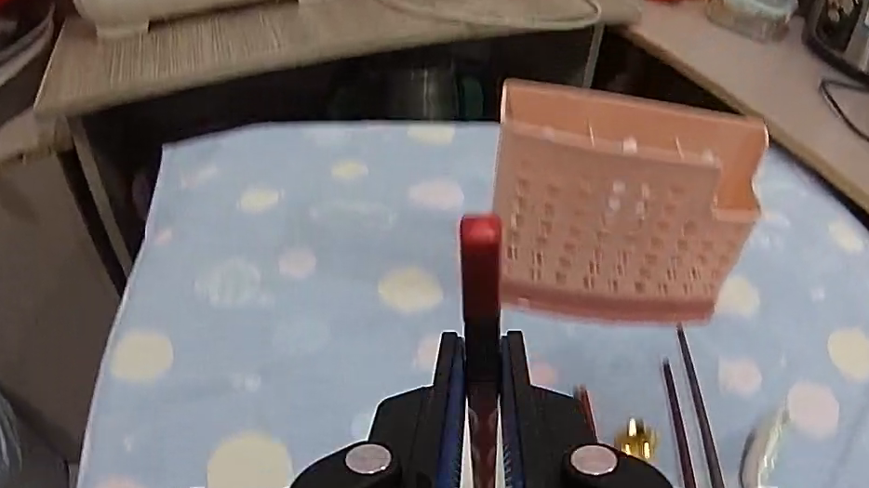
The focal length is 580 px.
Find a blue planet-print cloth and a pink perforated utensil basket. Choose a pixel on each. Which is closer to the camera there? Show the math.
Blue planet-print cloth: pixel (291, 294), depth: about 39.6 cm
Pink perforated utensil basket: pixel (627, 205), depth: about 35.0 cm
Depths: 35.0 < 39.6
Answer: pink perforated utensil basket
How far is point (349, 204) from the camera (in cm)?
48.0
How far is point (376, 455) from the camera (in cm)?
7.1
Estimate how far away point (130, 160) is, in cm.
73.3
